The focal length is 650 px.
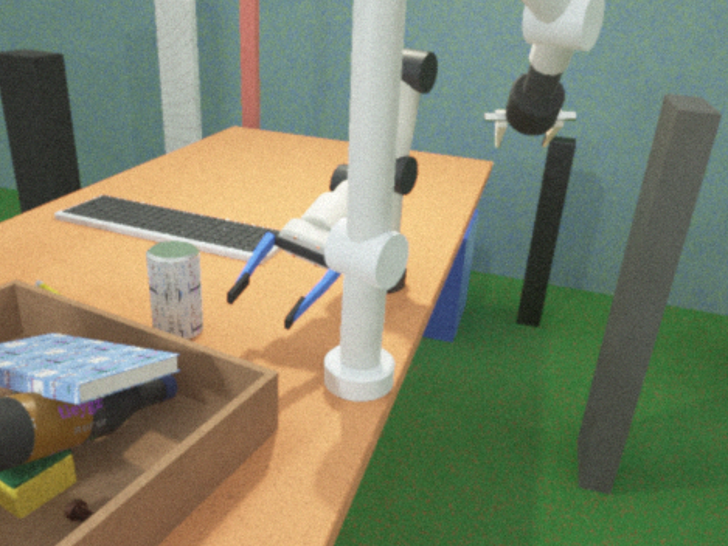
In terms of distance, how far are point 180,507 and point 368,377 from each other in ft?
0.844

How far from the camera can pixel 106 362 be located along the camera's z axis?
24.94 inches

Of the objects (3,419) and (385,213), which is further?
(385,213)

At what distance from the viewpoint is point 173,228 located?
1183 mm

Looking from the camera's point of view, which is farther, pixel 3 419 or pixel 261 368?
pixel 261 368

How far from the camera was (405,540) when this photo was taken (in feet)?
5.275

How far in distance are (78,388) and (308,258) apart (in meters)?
0.369

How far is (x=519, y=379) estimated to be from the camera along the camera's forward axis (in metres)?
2.292

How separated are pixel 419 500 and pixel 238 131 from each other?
3.908 feet

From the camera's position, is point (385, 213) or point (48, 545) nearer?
point (48, 545)

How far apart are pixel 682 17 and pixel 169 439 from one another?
2.564 m

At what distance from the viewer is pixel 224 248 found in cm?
112.1

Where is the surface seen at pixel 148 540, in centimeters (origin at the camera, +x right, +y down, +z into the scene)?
(-18.2, 22.7, 55.1)

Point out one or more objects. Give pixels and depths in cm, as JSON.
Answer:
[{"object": "book", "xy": [61, 366], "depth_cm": 61.2}, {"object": "bottle", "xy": [36, 427], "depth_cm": 55.6}, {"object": "keyboard", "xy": [169, 225], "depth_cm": 119.4}, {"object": "can", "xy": [176, 287], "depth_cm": 82.9}]

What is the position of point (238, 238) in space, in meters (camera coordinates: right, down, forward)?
(-0.224, -0.062, 1.161)

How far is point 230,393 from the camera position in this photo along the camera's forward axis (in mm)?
716

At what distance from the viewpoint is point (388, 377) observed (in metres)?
0.771

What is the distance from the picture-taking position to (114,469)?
643 mm
